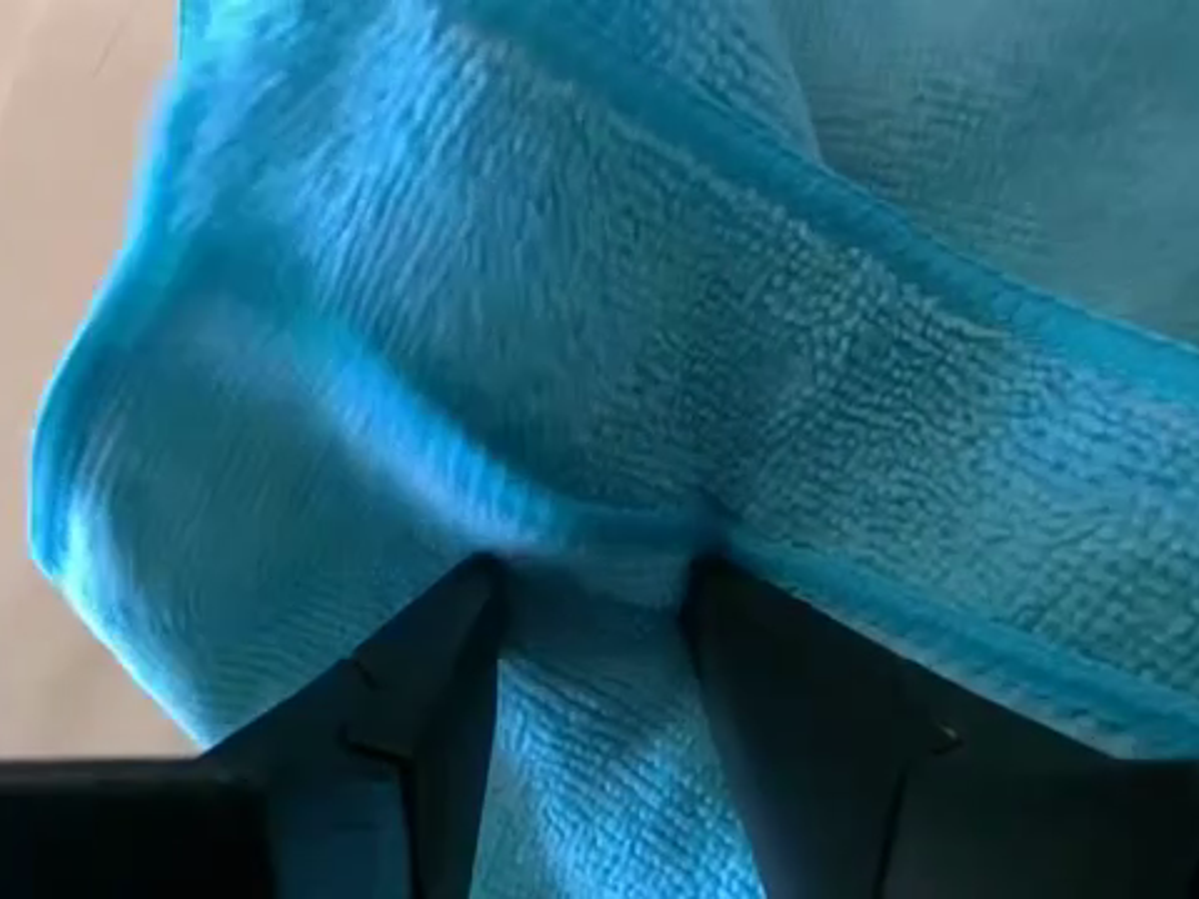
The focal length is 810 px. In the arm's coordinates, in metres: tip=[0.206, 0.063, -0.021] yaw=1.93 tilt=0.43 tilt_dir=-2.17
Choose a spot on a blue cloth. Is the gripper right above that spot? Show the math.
Blue cloth: pixel (568, 300)
Where the gripper would land: (612, 598)
Gap right in the picture ≈ -0.003 m
Gap up in the picture ≈ 0.037 m
Picture right, in the arm's axes = (cos(yaw), sin(yaw)) = (cos(1.93), sin(1.93)) = (-0.352, 0.936)
Picture up, in the arm's axes = (-sin(yaw), cos(yaw)) = (-0.936, -0.352)
Move = gap right × picture right + gap up × picture up = -0.003 × (-0.352, 0.936) + 0.037 × (-0.936, -0.352) = (-0.034, -0.016) m
New position = tip + move = (0.206, 0.063) + (-0.034, -0.016) = (0.172, 0.047) m
Distance to move = √((-0.034)² + (-0.016)²) = 0.038 m
Lined up (within 0.02 m)? 0.038 ≥ 0.02, so no
